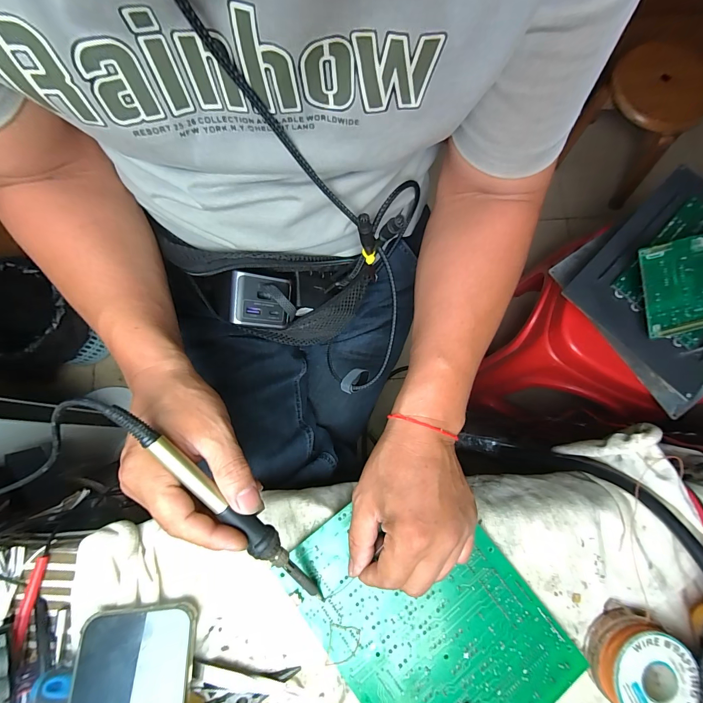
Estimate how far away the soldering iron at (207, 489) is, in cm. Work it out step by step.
Edge pixels: (123, 409), (320, 597)
Real span across the view ~ 19.1 cm
Apparent span = sqrt((320 - 123)**2 + (597 - 409)**2) = 272 px
Focal length ~ 340 px
Distance = focal length * real span / apparent span = 340 * 19.1 / 272 = 23.9 cm
